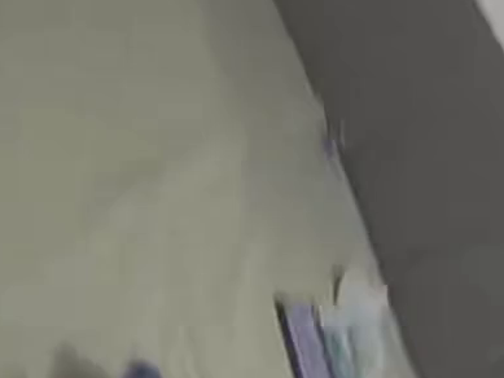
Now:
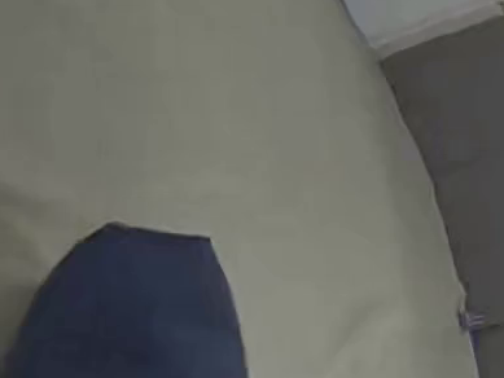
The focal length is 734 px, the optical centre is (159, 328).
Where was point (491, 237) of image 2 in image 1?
[346, 44]
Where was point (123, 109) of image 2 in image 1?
out of view
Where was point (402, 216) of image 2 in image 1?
[222, 37]
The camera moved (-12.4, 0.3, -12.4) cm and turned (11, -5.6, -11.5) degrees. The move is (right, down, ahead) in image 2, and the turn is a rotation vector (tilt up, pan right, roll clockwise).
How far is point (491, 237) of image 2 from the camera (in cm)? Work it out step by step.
Same point in image 1: (346, 44)
Lens distortion: too large to triangulate
Depth by eye ≈ 110.2 cm
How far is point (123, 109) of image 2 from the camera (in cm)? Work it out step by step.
Same point in image 1: out of view, so can't triangulate
Depth by eye ≈ 32.6 cm
